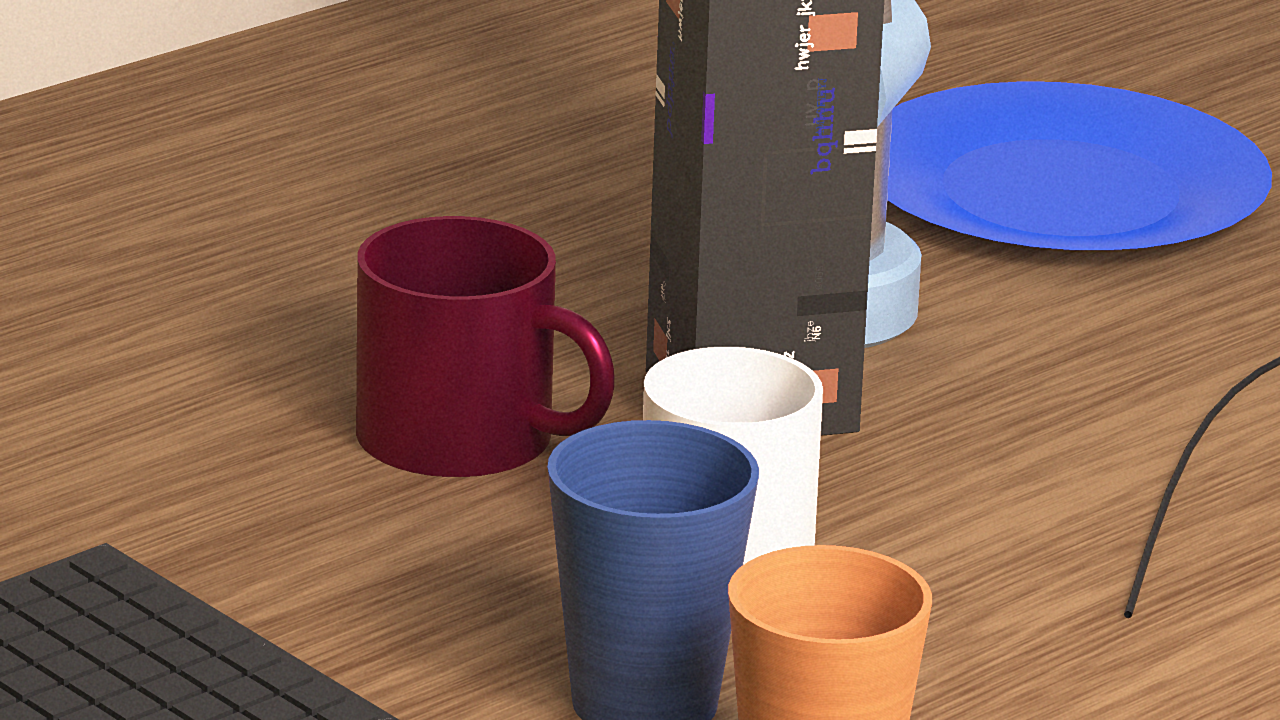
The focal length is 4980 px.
the mug at 464,348 distance from viewpoint: 6.6 feet.
the cup at 649,564 depth from viewpoint: 6.0 feet.
viewer distance to the plate at 1071,166: 7.7 feet.
distance from the cup at 649,564 to the mug at 464,348: 0.8 feet.
the point at 502,411 camera depth: 6.7 feet.
the point at 745,485 range from camera: 6.1 feet.
